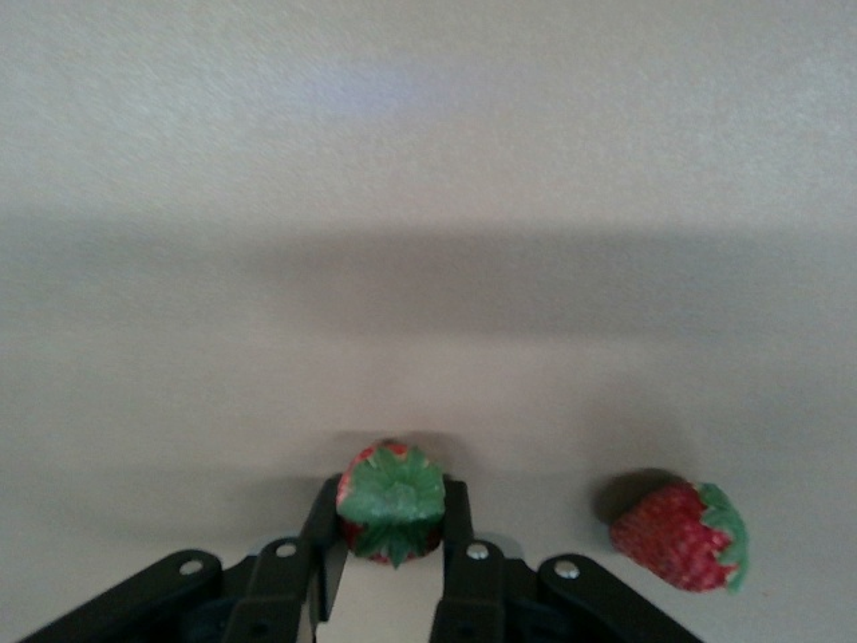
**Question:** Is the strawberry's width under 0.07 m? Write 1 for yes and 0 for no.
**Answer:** 1

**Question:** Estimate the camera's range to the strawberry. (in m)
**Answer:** 0.134 m.

